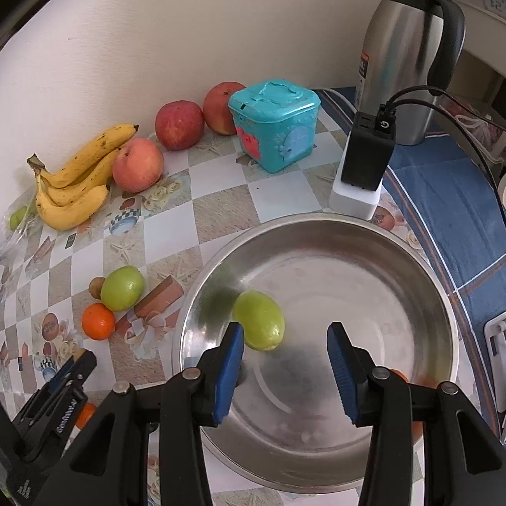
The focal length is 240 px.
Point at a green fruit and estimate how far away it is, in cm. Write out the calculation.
Pixel: (259, 315)
Edge pixels: (245, 291), (274, 348)
Apparent size = sqrt((274 - 245)**2 + (348 - 291)**2) = 64 px
Real size ~ 5.0 cm
Distance = focal length * real size / apparent size = 240 * 5.0 / 64 = 18.8 cm
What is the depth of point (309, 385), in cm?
18.1
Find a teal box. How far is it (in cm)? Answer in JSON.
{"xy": [274, 115], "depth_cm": 18.6}
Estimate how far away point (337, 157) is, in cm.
27.2
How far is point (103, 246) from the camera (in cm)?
23.6
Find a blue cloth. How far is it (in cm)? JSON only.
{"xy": [441, 192], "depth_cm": 24.8}
